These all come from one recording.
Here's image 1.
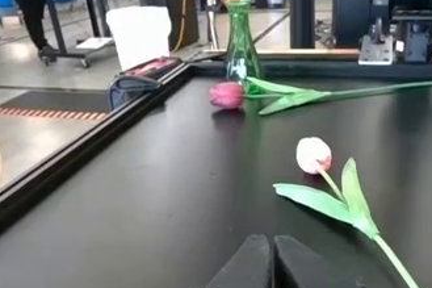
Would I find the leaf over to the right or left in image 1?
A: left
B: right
B: right
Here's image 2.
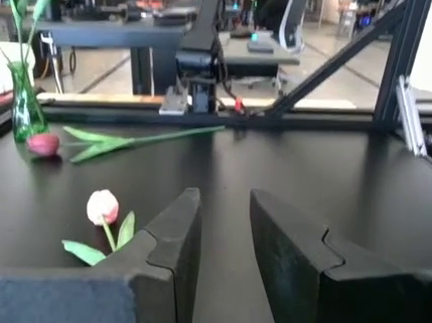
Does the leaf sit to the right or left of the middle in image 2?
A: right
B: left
B: left
